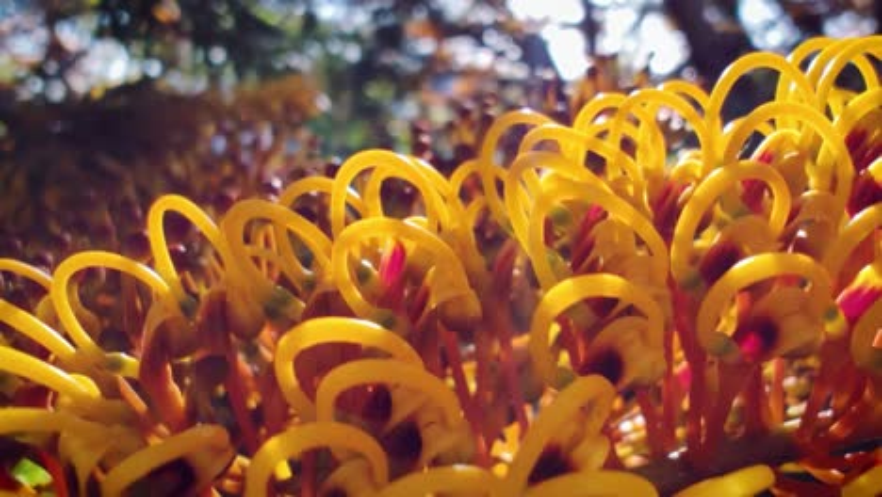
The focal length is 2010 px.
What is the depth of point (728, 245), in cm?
13.1
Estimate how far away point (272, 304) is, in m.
0.136
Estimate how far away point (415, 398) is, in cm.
12.6
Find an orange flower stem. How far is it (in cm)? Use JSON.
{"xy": [464, 394], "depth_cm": 13.5}
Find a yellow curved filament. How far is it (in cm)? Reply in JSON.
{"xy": [383, 377], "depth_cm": 12.3}
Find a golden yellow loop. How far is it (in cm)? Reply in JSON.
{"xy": [330, 336], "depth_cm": 12.5}
